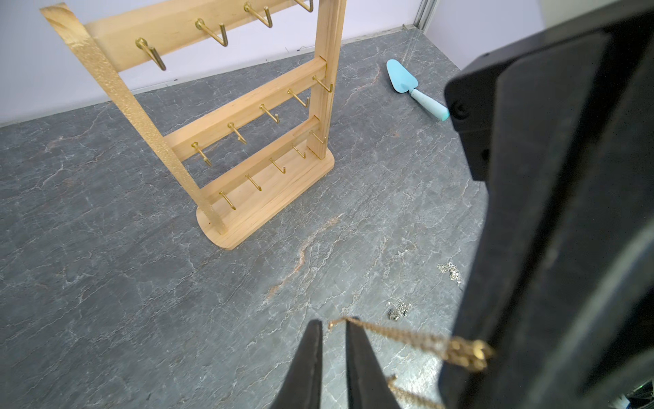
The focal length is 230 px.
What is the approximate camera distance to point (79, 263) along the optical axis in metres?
0.32

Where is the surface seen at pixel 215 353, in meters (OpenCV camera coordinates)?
(-0.149, 0.185, 0.298)

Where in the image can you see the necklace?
(406, 336)

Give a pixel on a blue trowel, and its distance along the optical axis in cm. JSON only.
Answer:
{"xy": [406, 79], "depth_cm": 56.9}

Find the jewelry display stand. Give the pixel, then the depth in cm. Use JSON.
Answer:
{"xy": [245, 109], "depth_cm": 24.2}

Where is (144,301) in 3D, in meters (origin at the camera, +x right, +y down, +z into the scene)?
(-0.254, 0.128, 0.314)

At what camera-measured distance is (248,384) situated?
0.29 metres

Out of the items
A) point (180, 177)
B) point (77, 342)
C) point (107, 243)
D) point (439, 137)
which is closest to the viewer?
point (180, 177)

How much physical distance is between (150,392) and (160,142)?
0.28 metres

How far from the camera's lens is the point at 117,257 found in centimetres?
33.3

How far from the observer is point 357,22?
24.97 inches

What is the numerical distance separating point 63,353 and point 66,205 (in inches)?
7.95

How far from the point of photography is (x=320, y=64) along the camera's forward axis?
28.4 centimetres

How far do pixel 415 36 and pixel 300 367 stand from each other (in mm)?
835

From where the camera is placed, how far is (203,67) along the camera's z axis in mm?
524

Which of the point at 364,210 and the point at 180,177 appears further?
the point at 364,210

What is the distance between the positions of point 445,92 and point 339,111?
446 mm

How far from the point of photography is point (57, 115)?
422 millimetres

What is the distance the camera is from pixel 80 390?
10.57 inches

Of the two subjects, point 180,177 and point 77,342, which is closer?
point 180,177
